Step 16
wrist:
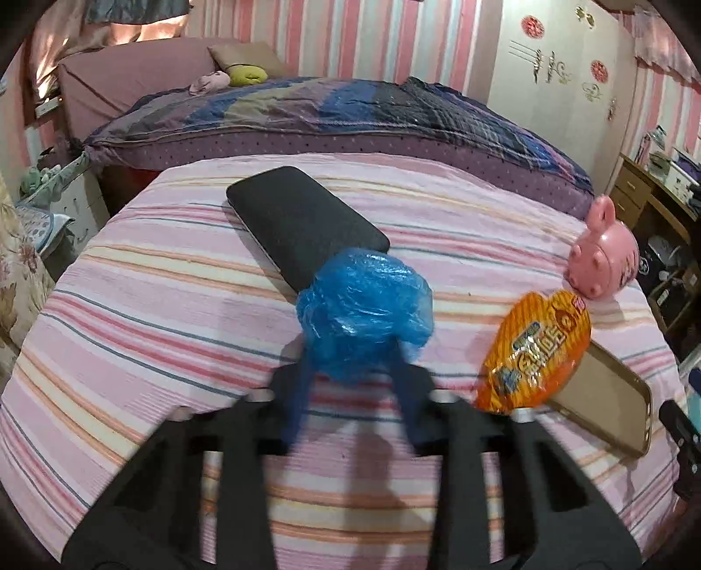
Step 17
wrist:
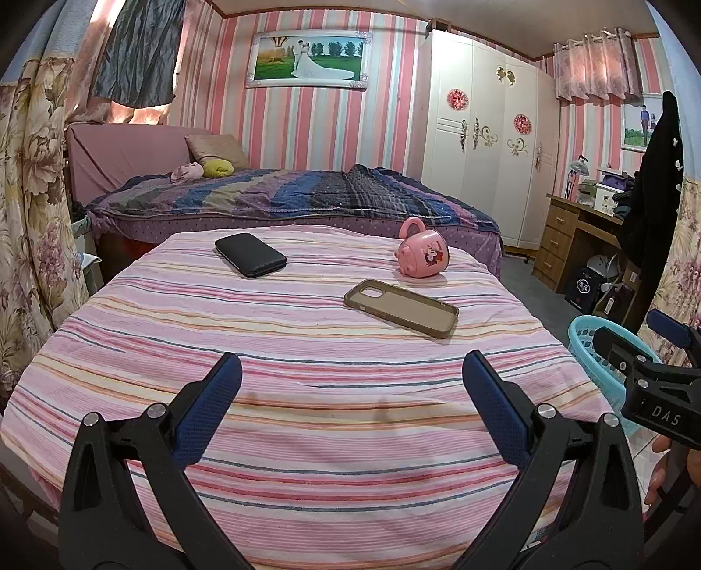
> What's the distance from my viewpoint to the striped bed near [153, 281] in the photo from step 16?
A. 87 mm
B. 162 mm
B.
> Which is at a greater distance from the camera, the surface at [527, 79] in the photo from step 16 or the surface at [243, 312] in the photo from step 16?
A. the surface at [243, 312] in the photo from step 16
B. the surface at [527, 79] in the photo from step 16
B.
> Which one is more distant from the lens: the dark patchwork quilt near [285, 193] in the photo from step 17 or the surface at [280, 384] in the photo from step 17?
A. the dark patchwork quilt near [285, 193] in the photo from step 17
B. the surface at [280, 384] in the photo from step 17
A.
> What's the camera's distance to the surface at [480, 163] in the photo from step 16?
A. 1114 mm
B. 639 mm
B.
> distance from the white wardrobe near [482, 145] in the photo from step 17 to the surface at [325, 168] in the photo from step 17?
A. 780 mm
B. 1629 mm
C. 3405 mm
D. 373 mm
B.
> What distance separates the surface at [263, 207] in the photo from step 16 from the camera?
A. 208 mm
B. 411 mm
A.
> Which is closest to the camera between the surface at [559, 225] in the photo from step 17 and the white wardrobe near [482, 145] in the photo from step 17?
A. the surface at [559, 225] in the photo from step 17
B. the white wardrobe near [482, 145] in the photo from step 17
A.
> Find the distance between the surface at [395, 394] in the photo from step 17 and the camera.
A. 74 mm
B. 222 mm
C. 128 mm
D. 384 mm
B.
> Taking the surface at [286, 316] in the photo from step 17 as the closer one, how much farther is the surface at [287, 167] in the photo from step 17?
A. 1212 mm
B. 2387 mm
B.
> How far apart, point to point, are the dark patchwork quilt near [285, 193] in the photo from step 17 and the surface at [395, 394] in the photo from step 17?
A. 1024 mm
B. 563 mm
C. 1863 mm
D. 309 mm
A.
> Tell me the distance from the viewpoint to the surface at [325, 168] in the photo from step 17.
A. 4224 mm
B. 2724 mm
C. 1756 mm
B.
